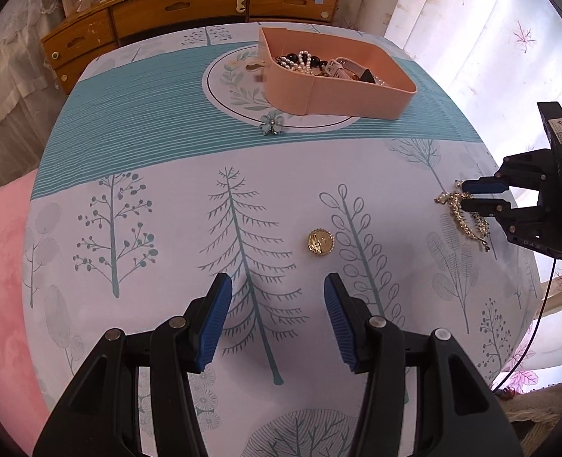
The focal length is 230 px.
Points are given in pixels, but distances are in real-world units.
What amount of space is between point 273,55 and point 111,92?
0.229 metres

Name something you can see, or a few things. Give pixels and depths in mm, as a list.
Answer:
- small round gold brooch (321, 242): 161 mm
- blue flower brooch (272, 123): 190 mm

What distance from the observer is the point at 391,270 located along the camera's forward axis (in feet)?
0.541

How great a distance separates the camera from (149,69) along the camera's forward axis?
225 mm

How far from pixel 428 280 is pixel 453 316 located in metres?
0.049

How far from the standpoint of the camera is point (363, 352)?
67 mm

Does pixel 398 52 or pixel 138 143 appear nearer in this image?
pixel 138 143

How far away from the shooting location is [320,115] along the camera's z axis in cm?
21.7

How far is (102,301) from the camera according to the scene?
0.127 metres

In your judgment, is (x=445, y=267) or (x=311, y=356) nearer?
(x=311, y=356)

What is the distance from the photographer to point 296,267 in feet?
0.517

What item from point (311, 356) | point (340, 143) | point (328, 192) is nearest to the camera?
point (311, 356)

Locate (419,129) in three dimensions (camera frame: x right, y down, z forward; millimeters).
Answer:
(179, -125, 238)

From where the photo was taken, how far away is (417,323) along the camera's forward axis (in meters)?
0.151

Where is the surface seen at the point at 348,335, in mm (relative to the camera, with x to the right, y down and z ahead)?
(26, 41, 79)

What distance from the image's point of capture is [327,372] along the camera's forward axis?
13.3 centimetres

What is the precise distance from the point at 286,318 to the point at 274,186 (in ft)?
0.325

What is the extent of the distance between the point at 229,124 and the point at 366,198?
0.464 ft
